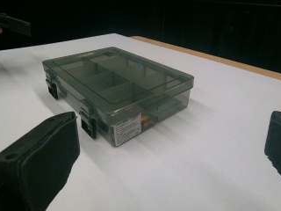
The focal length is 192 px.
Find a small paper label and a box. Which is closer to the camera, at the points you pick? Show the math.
Small paper label: at (127, 131), depth ≈ 20.5 cm
Box: at (118, 88), depth ≈ 23.3 cm
Comparison: 20.5 < 23.3
Closer: small paper label
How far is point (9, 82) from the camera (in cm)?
33.8
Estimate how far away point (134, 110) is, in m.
0.199
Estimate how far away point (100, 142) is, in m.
0.212
